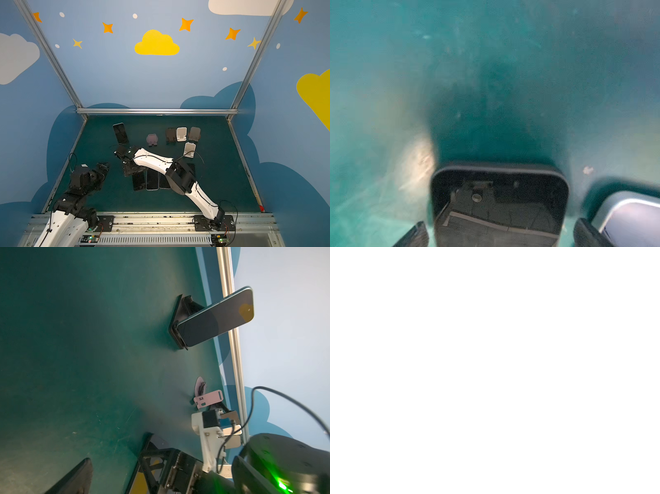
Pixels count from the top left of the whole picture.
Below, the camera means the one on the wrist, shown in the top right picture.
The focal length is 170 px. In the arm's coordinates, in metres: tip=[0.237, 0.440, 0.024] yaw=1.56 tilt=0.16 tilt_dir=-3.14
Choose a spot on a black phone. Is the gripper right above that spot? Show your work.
Black phone: pixel (498, 241)
Where the gripper would land: (496, 229)
Error right in the picture: about 0.001 m
Error up in the picture: about -0.008 m
Picture right, in the arm's axes = (cos(yaw), sin(yaw)) = (cos(1.56), sin(1.56)) = (0.011, 1.000)
Picture up, in the arm's axes = (-sin(yaw), cos(yaw)) = (-1.000, 0.011)
Move = error right * picture right + error up * picture up = 0.001 * (0.011, 1.000) + (-0.008) * (-1.000, 0.011) = (0.008, 0.001) m
Goal = tip + move = (0.237, 0.440) + (0.008, 0.001) = (0.245, 0.441) m
Length of the move = sqrt(0.008^2 + 0.001^2) = 0.008 m
Lined up (within 0.02 m)? 0.008 < 0.02, so yes
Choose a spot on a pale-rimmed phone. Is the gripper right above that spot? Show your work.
Pale-rimmed phone: pixel (658, 241)
Where the gripper would land: (496, 229)
Error right in the picture: about 0.106 m
Error up in the picture: about -0.018 m
Picture right, in the arm's axes = (cos(yaw), sin(yaw)) = (cos(1.56), sin(1.56)) = (0.011, 1.000)
Picture up, in the arm's axes = (-sin(yaw), cos(yaw)) = (-1.000, 0.011)
Move = error right * picture right + error up * picture up = 0.106 * (0.011, 1.000) + (-0.018) * (-1.000, 0.011) = (0.019, 0.106) m
Goal = tip + move = (0.237, 0.440) + (0.019, 0.106) = (0.256, 0.546) m
Length of the move = sqrt(0.019^2 + 0.106^2) = 0.108 m
Lined up (within 0.02 m)? 0.108 >= 0.02, so no
